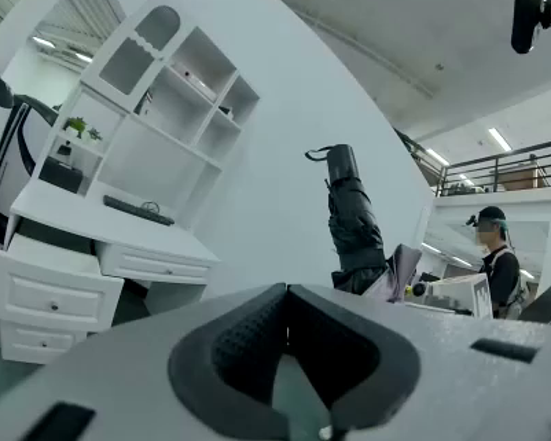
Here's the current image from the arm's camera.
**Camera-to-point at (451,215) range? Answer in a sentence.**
I'd say 3.44 meters.

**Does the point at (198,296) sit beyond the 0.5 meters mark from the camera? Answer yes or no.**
Yes.

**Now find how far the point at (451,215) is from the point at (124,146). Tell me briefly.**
About 5.12 meters apart.

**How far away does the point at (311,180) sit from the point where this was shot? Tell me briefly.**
Roughly 1.57 meters from the viewpoint.

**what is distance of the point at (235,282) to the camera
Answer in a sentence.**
I'd say 1.45 meters.

